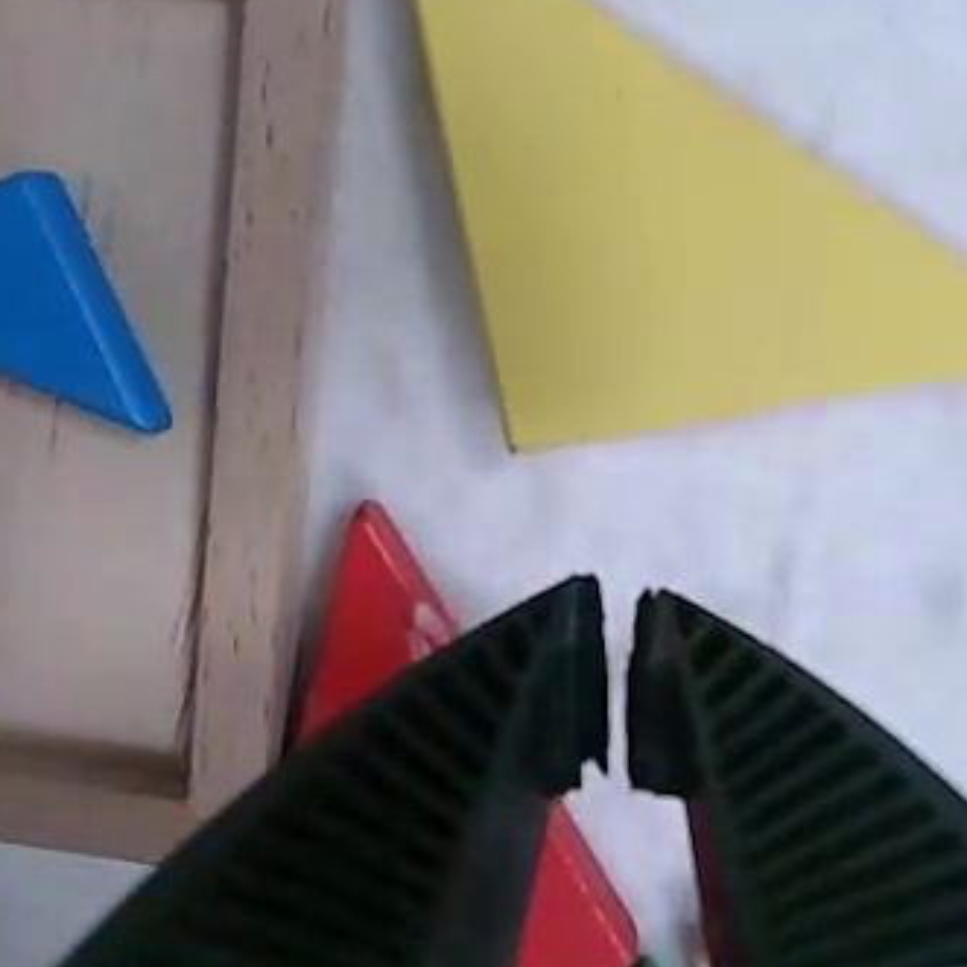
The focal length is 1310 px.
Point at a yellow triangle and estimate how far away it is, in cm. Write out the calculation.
Position in the image: (682, 270)
Endpoints: (512, 445), (741, 106)
Size in pixels = sqrt((741 - 512)^2 + (445 - 106)^2) = 409 px
True size: about 4.9 cm
Depth = focal length * true size / size in pixels = 1310 * 4.9 / 409 = 15.7 cm
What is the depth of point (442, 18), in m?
0.153
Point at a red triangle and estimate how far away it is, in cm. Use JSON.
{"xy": [390, 617], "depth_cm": 16.5}
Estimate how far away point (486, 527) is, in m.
0.170
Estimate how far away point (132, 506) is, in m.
0.170
